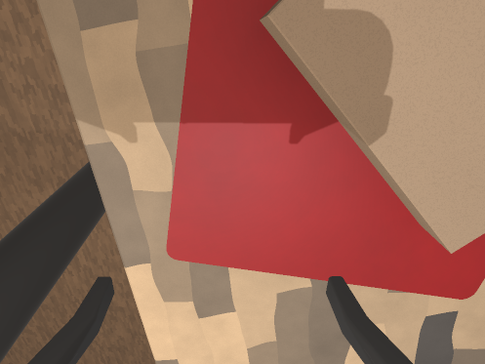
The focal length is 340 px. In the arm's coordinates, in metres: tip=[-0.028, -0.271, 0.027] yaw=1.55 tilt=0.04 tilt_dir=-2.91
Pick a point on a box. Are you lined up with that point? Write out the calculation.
Box: pixel (452, 90)
Going straight down, the gripper lands at: (221, 175)
Error right in the picture ≈ 0.122 m
Error up in the picture ≈ 0.063 m
Picture right, in the arm's axes = (cos(yaw), sin(yaw)) = (cos(1.55), sin(1.55)) = (0.021, 1.000)
Picture up, in the arm's axes = (-sin(yaw), cos(yaw)) = (-1.000, 0.021)
Move = error right × picture right + error up × picture up = 0.122 × (0.021, 1.000) + 0.063 × (-1.000, 0.021) = (-0.060, 0.123) m
Goal = tip + move = (-0.028, -0.271) + (-0.060, 0.123) = (-0.088, -0.148) m
Distance to move = √((-0.060)² + 0.123²) = 0.137 m
Lined up (within 0.02 m)? 0.137 ≥ 0.02, so no
